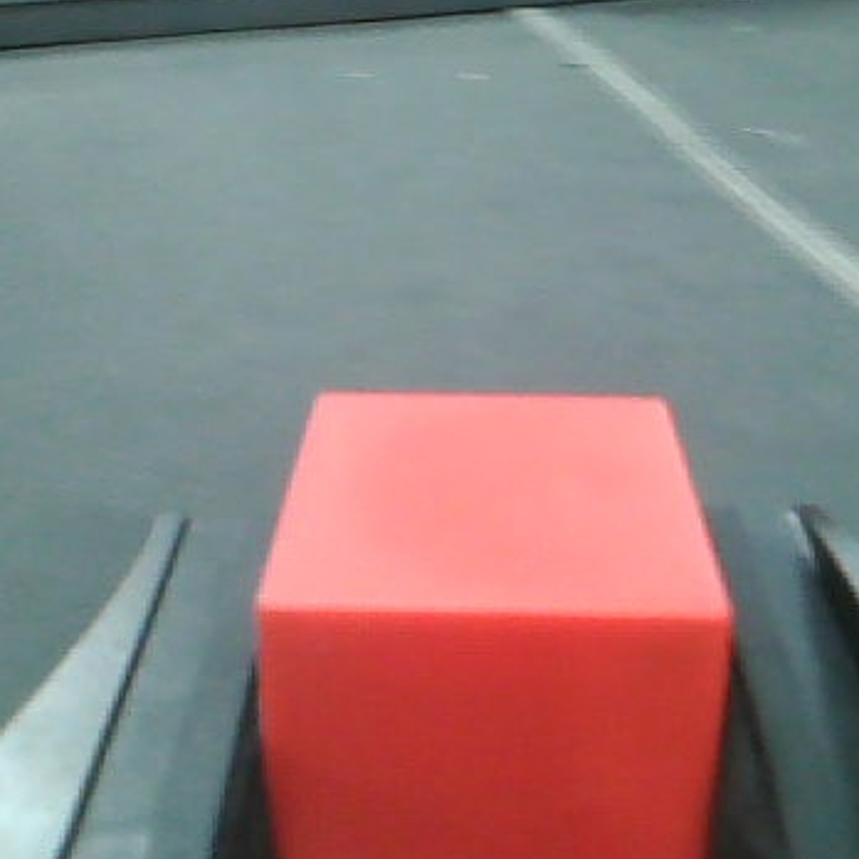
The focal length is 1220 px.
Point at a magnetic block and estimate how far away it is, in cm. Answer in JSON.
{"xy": [489, 623], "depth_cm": 8.8}
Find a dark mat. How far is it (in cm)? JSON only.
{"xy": [178, 250], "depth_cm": 75.6}
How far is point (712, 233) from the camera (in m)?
0.76
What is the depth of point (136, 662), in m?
0.09
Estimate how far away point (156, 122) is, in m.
1.00
